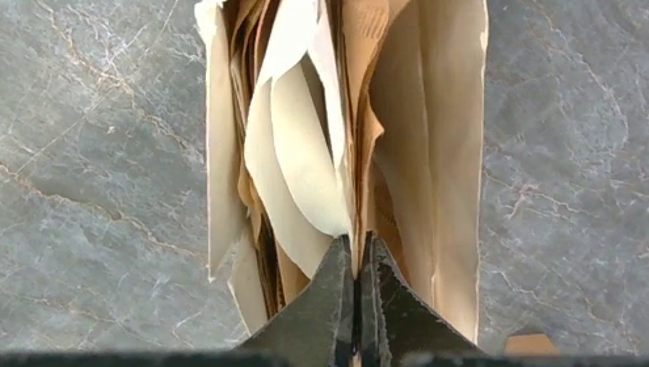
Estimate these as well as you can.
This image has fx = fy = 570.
The surface at (177, 30) and the surface at (340, 209): which of them is farther from the lens?
Answer:
The surface at (177, 30)
Which one's further back, the surface at (352, 249) or the surface at (50, 70)?
Answer:
The surface at (50, 70)
Estimate the real-world distance between the surface at (340, 209) and the surface at (352, 249). No need to be exact.
Answer:
11 mm
How much distance separates the camera from the surface at (177, 16)? No need to be exact.
Answer:
234 mm
Depth check: is the surface at (598, 324) in front of the surface at (293, 165) from the camera's point of view?
Answer:
No
